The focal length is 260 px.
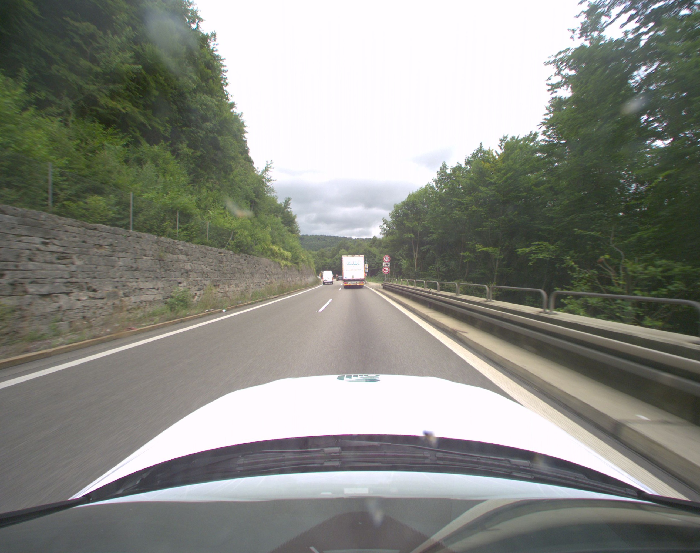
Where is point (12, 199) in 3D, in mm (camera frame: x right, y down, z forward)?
(-8098, -1750, 6189)

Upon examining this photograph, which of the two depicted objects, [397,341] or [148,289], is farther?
[148,289]

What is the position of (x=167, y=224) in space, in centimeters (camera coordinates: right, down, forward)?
(-835, -222, 1168)

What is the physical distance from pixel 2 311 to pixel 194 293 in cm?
654

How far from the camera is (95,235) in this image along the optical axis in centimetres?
788

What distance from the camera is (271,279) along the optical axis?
23.4 meters

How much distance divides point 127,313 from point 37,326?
74.2 inches

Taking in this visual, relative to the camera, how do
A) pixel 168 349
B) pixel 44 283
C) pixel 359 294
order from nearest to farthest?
pixel 168 349 < pixel 44 283 < pixel 359 294

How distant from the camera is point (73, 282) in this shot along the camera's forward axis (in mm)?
6930

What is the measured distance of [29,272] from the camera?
605 cm

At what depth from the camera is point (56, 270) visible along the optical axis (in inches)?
260

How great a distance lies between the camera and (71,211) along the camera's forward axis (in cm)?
861

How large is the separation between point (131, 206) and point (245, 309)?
19.9 feet

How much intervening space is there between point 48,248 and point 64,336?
95.2 inches

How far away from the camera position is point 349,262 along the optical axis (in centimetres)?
2985

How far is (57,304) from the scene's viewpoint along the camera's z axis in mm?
6427

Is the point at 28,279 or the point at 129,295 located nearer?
the point at 28,279

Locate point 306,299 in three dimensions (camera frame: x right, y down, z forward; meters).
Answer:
(-3.34, 1.66, 18.05)

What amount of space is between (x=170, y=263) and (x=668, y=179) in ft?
56.2

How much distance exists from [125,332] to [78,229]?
327 cm

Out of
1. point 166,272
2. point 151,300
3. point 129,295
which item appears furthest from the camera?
point 166,272

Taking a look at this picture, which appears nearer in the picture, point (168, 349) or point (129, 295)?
point (168, 349)

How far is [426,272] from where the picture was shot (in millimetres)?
28771
